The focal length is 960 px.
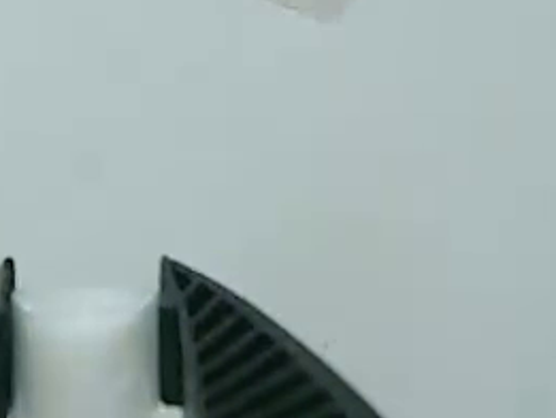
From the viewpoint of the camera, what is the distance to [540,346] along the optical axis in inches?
26.70

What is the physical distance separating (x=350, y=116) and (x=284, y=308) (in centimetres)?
12.9

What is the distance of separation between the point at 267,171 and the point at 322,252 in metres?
0.068

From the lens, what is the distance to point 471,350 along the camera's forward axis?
666mm

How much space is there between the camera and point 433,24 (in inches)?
21.90

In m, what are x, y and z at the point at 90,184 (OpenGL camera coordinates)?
(-0.105, 0.013, -0.536)

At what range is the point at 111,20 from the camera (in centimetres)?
49.9

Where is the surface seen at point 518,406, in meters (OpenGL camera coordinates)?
(0.159, -0.131, -0.697)

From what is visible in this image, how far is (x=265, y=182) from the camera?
0.568 metres

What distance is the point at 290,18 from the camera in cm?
52.9

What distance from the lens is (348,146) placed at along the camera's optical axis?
0.574m

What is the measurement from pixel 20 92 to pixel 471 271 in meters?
0.309

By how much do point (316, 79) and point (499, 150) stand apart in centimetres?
12.8

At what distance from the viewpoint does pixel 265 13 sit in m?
0.524

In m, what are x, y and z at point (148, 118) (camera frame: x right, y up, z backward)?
(-0.072, 0.050, -0.529)

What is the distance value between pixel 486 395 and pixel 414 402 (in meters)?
0.051

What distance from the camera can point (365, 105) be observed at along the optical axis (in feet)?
1.856
